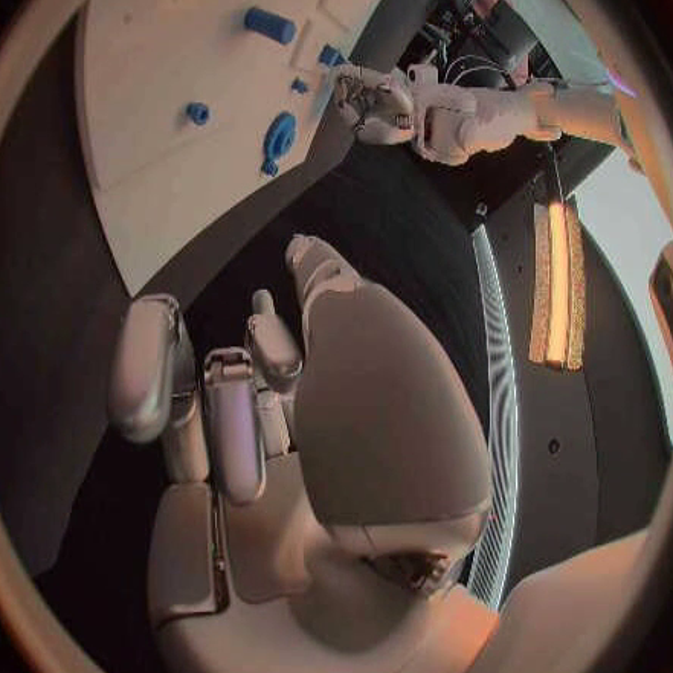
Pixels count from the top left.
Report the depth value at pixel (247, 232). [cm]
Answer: about 36.6 cm
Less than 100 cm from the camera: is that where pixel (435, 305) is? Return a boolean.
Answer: false
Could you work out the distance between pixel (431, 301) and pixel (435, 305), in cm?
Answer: about 5.1 cm
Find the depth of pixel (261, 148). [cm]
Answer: about 22.3 cm
